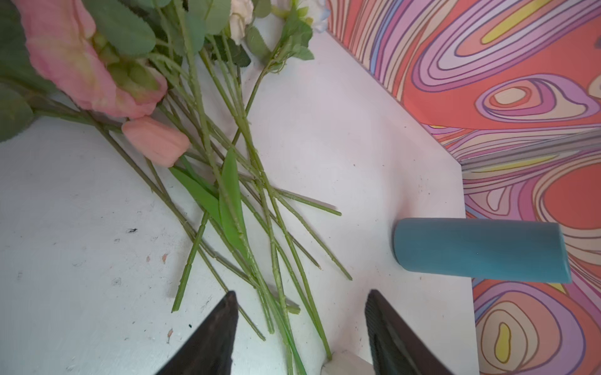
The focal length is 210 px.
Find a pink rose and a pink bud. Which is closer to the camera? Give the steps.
Pink rose: pixel (59, 25), depth ≈ 11.2 cm
Pink bud: pixel (161, 142), depth ≈ 17.2 cm
Depths: 11.2 < 17.2
Closer: pink rose
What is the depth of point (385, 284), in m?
0.38
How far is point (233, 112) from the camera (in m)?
0.24
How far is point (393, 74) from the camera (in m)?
0.51
